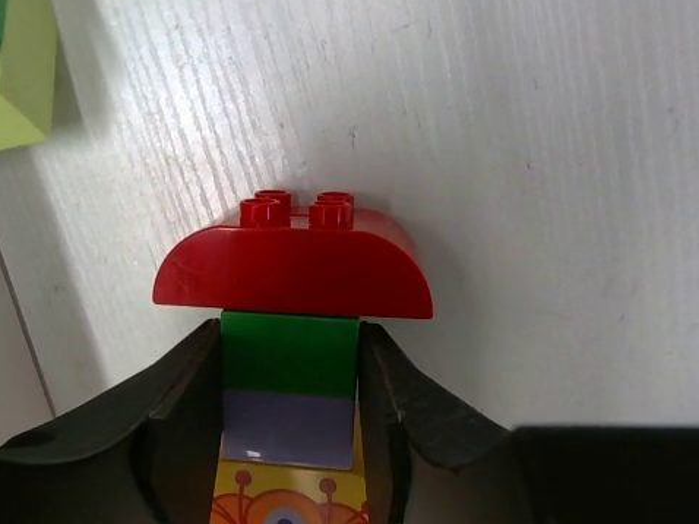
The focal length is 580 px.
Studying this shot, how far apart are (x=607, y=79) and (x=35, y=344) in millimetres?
177

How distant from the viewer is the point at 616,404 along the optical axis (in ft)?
0.553

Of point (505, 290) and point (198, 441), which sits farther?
point (505, 290)

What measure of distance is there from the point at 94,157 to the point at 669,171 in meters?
0.153

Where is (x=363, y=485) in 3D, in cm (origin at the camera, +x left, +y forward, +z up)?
(-0.3, 14.0, -5.5)

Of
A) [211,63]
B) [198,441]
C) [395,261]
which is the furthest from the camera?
[211,63]

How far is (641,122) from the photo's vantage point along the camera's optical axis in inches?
5.91

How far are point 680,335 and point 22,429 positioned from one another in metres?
0.187

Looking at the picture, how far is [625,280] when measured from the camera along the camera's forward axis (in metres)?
0.160

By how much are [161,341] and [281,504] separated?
2.37 inches

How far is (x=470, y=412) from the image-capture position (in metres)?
0.089

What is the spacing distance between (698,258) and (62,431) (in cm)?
15.8

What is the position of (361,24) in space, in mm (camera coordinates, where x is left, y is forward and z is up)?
(-3, 146, 60)

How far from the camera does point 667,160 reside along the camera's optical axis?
152 millimetres

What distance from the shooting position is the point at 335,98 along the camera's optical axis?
150 millimetres

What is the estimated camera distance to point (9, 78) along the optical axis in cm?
12.2

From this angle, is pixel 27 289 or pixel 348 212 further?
pixel 27 289

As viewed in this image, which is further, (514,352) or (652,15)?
(514,352)

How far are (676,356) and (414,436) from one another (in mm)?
121

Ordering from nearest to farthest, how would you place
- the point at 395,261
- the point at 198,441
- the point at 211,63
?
the point at 198,441 < the point at 395,261 < the point at 211,63

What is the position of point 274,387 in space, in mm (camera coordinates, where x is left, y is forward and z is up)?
(18, 134, -30)

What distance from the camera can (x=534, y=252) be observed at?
0.159 metres

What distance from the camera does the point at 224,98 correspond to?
0.151 m
